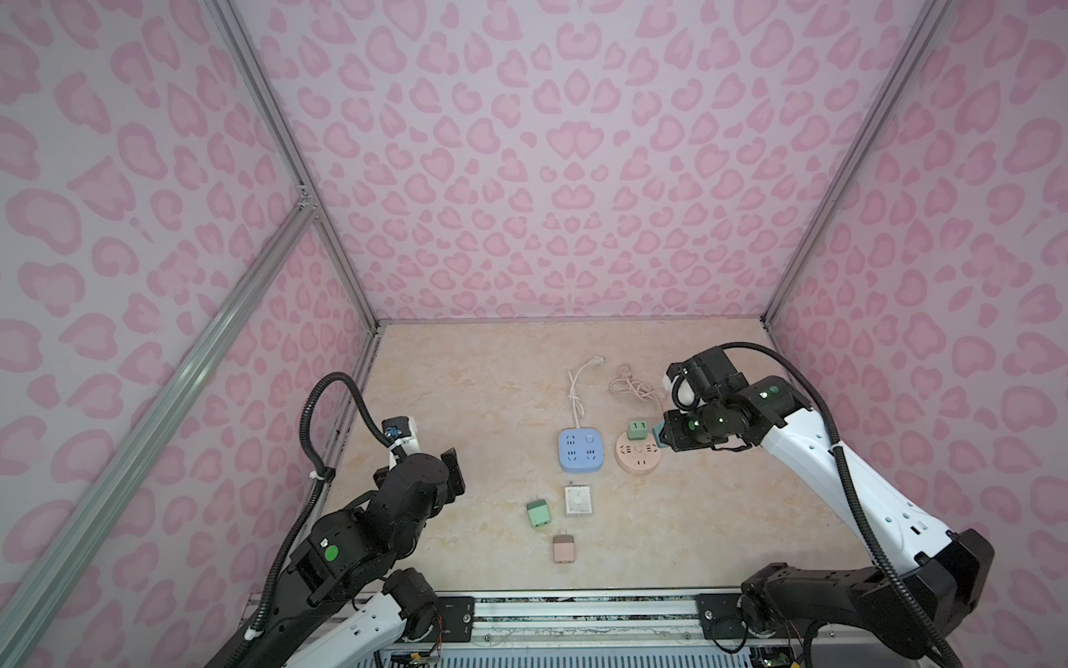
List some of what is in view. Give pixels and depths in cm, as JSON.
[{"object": "pink plug adapter", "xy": [563, 546], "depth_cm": 81.8}, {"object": "white square plug adapter", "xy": [578, 497], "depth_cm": 86.7}, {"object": "white power strip cable", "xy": [598, 360], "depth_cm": 111.2}, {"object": "blue square power strip", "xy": [581, 450], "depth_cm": 93.3}, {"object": "diagonal aluminium frame bar", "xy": [146, 438], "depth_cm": 54.8}]
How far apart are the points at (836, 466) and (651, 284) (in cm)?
79.5
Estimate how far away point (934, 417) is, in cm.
75.6
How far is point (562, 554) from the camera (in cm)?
80.9
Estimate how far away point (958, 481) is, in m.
0.71
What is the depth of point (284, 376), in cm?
89.0
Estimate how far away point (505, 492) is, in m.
0.91
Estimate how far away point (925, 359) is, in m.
0.77
